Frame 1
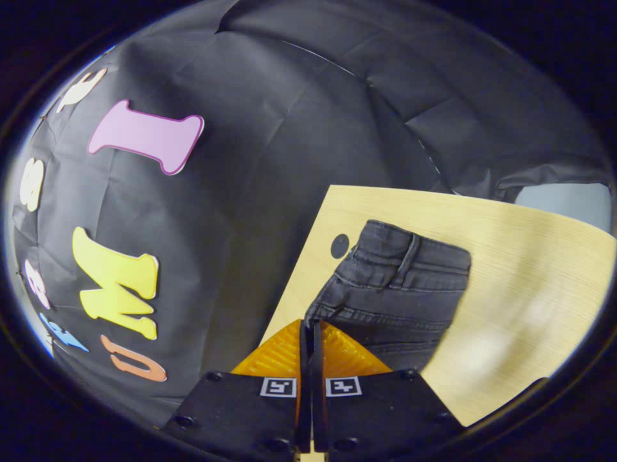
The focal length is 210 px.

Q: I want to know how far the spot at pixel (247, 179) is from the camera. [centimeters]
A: 47
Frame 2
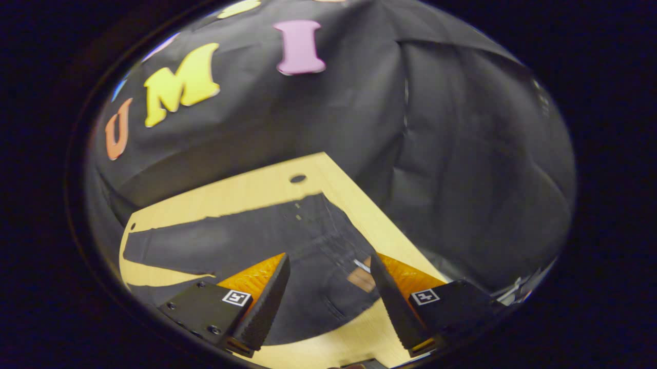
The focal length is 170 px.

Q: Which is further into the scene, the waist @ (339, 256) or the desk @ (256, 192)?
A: desk
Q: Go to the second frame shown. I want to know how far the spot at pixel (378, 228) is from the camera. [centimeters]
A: 31
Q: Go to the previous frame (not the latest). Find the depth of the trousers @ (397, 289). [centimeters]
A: 16
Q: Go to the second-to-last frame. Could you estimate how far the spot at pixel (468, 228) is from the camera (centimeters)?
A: 20
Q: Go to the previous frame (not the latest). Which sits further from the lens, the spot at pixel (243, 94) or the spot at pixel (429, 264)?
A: spot at pixel (243, 94)
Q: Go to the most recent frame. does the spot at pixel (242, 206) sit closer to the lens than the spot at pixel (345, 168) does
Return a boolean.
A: true
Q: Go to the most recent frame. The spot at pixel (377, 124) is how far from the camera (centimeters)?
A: 65
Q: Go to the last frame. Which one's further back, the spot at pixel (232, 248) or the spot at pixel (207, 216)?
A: spot at pixel (207, 216)
